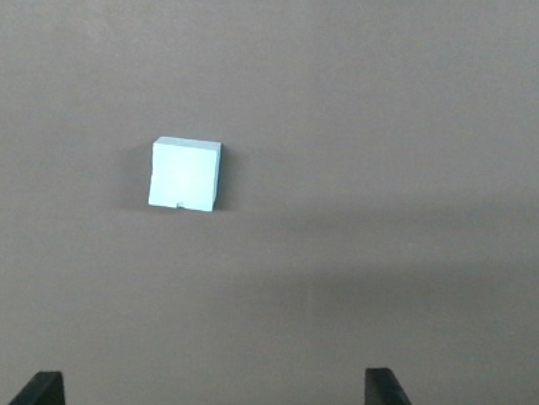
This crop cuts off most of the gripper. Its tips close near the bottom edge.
Figure out whether the block lies left or right of the hand.
=> left
Please estimate how far the block lies ahead of the gripper tips along its pointing axis.
=> about 31.9 cm
